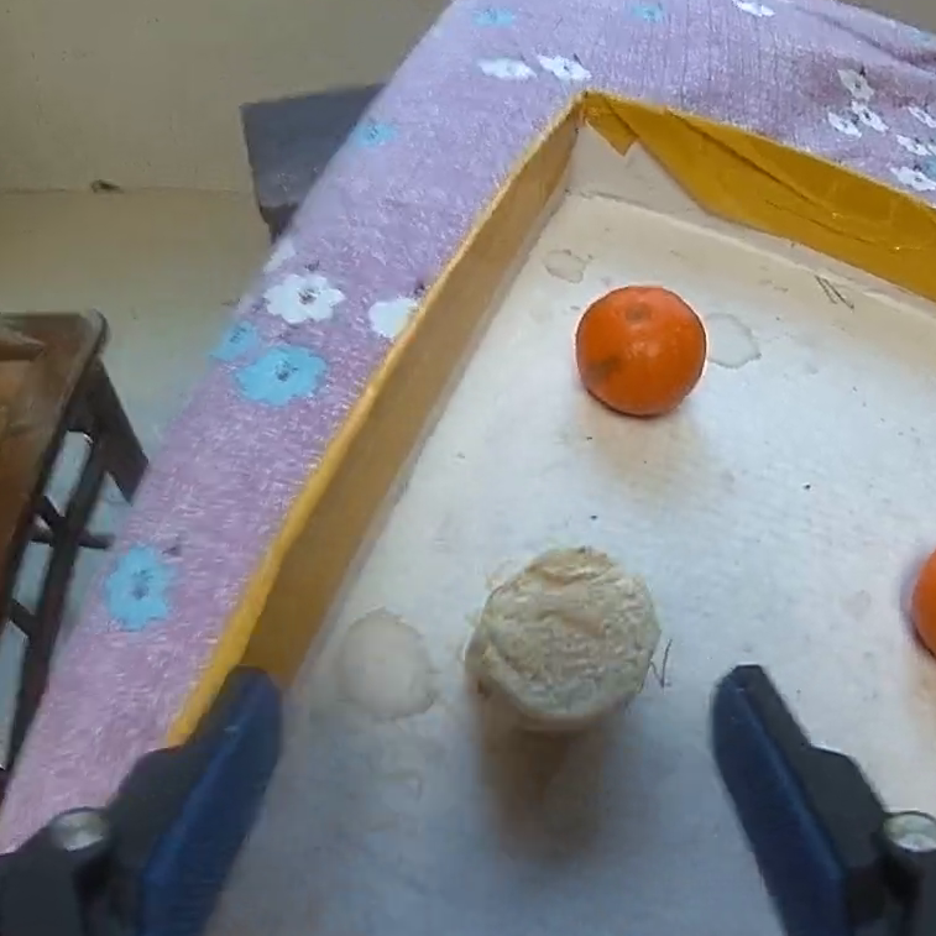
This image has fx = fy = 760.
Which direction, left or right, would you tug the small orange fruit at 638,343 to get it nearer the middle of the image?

left

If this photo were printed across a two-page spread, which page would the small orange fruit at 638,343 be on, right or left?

right

